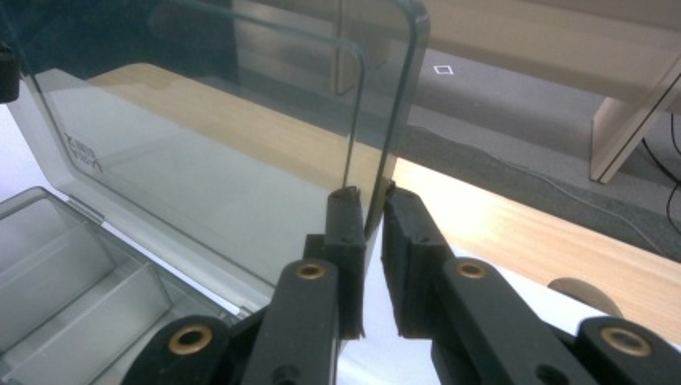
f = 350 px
greater camera distance (point column 354, row 291, point column 516, row 119): point column 516, row 119
camera-to-point column 489, row 201 distance: 30.2 cm
more remote of point column 654, row 329 and point column 201, row 363: point column 654, row 329
Euclidean point column 424, row 103–point column 516, row 119: 44.4 cm
